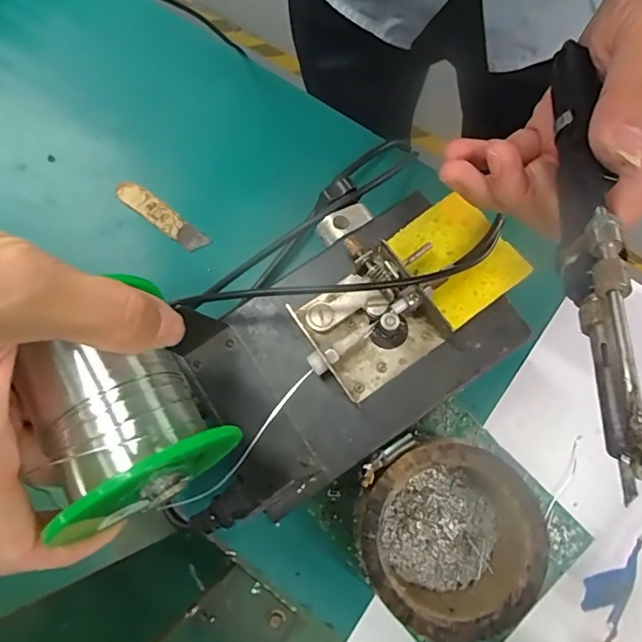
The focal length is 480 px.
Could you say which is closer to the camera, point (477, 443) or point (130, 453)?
point (130, 453)

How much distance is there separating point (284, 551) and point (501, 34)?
1.682 feet

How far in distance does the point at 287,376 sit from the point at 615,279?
0.172 meters

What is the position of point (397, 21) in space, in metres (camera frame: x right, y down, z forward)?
(0.081, -0.312, 0.490)

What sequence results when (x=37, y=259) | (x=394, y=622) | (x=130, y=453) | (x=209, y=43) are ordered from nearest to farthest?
(x=37, y=259)
(x=130, y=453)
(x=394, y=622)
(x=209, y=43)

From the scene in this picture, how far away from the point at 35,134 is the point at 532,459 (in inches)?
17.70

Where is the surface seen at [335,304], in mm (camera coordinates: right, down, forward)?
(9, -9, 267)

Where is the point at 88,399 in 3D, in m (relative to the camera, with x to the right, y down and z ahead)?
(-0.078, 0.027, 0.167)

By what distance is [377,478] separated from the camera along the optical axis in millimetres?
256

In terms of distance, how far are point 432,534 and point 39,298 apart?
241 mm

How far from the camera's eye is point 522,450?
0.313 m

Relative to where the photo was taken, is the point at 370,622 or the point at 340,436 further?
the point at 370,622

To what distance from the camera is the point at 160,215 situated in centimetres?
37.2

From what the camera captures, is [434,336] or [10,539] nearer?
[10,539]

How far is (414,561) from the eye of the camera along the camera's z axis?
11.54 inches

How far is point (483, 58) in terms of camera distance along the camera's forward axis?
508 mm

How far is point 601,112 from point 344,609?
11.77 inches

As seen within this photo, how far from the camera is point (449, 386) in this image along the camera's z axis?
10.12 inches

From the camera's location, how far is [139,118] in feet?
1.291

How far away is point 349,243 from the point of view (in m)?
0.265

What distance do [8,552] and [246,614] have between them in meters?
0.189

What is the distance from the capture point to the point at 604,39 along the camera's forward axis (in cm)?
18.1

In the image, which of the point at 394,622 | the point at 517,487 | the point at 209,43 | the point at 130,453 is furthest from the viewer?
the point at 209,43
